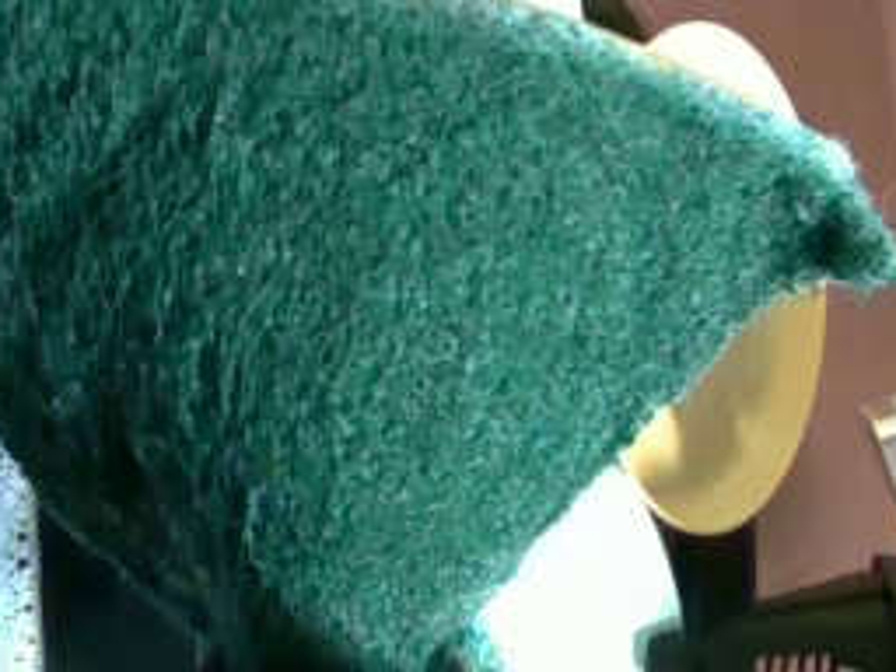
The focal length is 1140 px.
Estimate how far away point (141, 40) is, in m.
0.08
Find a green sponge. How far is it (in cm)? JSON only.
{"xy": [372, 229], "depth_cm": 7.7}
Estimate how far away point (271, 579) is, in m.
0.08
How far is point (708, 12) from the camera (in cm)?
57.3
